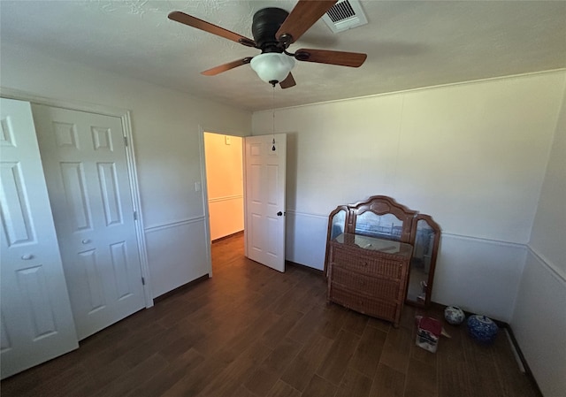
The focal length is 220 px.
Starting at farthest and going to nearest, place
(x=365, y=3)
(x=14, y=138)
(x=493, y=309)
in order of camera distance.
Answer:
(x=493, y=309) → (x=14, y=138) → (x=365, y=3)

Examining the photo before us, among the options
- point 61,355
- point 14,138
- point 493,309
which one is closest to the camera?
point 14,138

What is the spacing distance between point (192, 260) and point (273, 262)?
1.13m

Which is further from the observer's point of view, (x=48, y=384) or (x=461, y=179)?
(x=461, y=179)

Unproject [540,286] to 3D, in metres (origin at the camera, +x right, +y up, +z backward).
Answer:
(1.97, -0.68, -1.65)

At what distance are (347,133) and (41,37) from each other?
2673mm

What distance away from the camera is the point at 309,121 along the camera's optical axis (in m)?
2.92

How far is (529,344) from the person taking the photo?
168 centimetres

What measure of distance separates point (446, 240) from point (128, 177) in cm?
329

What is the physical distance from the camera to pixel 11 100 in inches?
55.9

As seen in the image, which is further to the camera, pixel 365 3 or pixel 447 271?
pixel 447 271

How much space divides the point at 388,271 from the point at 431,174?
1.10 meters

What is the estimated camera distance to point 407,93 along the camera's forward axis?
2.27 metres

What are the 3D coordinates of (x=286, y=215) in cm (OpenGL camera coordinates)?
(5, -25, -326)

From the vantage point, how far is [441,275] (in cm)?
233

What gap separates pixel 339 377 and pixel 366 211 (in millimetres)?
1632

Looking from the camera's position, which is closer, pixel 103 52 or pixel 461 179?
pixel 103 52

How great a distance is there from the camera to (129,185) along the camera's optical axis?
212 centimetres

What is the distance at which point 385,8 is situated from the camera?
3.43ft

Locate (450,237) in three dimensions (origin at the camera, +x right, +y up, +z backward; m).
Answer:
(1.75, -0.41, -2.25)

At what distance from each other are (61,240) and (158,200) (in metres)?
0.82

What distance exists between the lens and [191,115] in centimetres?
254

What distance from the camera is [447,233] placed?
226 centimetres
